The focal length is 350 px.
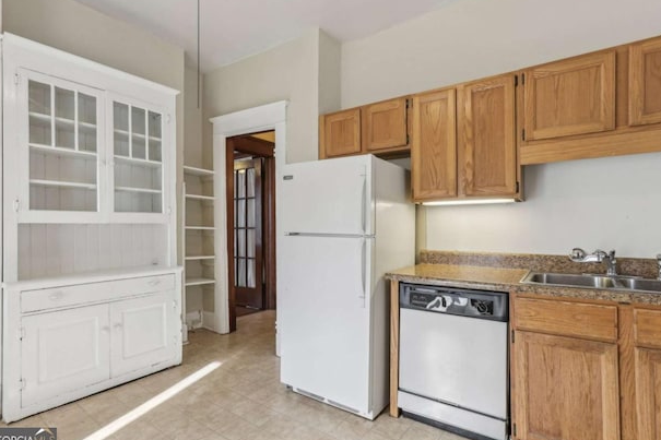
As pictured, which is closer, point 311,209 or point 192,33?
point 311,209

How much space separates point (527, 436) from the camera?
6.09 feet

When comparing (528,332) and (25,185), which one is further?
(25,185)

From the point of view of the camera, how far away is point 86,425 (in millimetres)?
2174

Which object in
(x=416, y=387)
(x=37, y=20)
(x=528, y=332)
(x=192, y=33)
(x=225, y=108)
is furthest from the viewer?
(x=225, y=108)

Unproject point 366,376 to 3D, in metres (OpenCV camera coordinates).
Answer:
(0.23, 0.99, 2.22)

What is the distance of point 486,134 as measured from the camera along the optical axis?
2300 millimetres

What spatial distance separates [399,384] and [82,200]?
8.80 feet

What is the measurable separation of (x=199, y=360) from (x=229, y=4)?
307cm

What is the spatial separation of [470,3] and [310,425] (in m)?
3.24

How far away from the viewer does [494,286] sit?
193cm

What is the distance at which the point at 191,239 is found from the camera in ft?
13.4

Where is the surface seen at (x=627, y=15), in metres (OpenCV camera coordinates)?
(1.85, -1.27, 2.13)

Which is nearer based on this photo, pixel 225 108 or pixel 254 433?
pixel 254 433

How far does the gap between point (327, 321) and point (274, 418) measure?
27.0 inches

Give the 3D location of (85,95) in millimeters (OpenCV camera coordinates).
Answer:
(-1834, -935, 2649)

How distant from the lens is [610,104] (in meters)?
1.90

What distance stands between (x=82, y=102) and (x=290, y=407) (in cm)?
270

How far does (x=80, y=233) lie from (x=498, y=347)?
10.3 feet

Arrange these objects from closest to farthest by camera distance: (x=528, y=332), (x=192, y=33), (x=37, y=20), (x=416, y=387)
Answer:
1. (x=528, y=332)
2. (x=416, y=387)
3. (x=37, y=20)
4. (x=192, y=33)

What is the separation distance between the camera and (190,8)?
9.57ft

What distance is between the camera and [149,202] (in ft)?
10.1

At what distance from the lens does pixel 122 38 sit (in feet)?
10.4
